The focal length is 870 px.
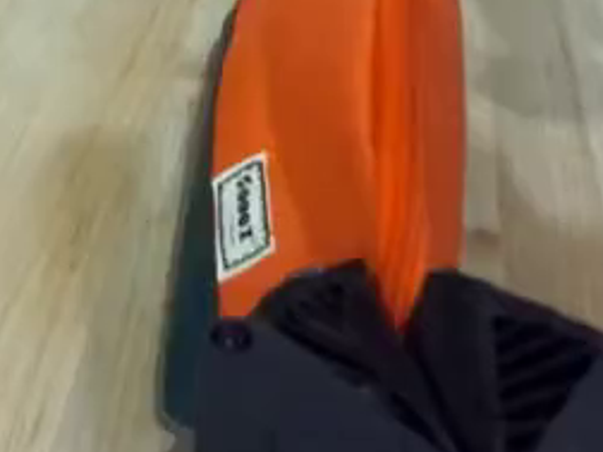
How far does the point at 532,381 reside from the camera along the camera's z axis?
0.148 metres

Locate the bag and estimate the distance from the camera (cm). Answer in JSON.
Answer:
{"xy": [362, 65], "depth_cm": 22.8}

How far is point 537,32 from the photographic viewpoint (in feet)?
1.482

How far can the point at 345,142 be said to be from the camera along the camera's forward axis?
22.1cm

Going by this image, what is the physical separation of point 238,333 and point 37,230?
0.491 ft

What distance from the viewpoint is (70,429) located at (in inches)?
9.41

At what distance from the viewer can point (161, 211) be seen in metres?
0.302

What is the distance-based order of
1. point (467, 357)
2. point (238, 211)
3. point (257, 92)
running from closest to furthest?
point (467, 357) < point (238, 211) < point (257, 92)

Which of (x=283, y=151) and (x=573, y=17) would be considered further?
(x=573, y=17)

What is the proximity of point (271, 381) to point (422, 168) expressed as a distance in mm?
88

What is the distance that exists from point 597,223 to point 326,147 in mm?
179

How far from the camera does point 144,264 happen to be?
28.5cm

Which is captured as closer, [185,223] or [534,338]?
[534,338]

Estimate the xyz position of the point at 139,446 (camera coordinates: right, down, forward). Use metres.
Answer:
(-0.046, 0.062, 0.242)

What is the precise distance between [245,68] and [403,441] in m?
0.163

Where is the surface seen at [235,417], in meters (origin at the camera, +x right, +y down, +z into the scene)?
(-0.010, 0.029, 0.133)

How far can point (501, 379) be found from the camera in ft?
0.492

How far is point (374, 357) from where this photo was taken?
16.3 centimetres
